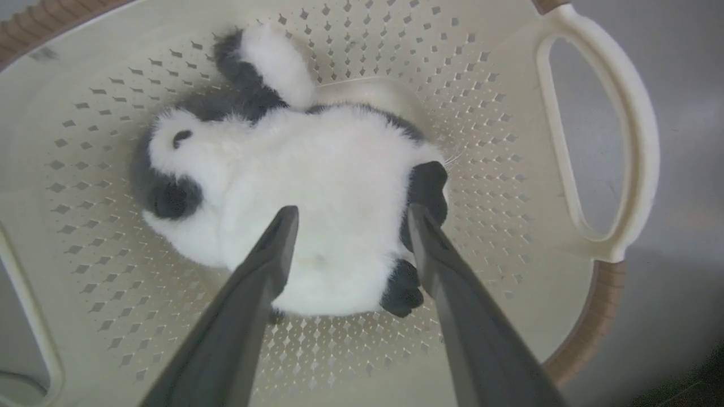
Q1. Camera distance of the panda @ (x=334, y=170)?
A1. It's roughly 15.8 cm from the lens.

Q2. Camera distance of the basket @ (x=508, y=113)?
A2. It's roughly 17.0 cm from the lens.

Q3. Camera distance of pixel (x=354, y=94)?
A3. It's roughly 25.6 cm from the lens.

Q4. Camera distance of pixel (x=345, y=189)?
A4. It's roughly 15.7 cm from the lens.

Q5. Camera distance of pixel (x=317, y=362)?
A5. It's roughly 18.9 cm from the lens.

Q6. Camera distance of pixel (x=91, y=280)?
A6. It's roughly 17.0 cm from the lens.

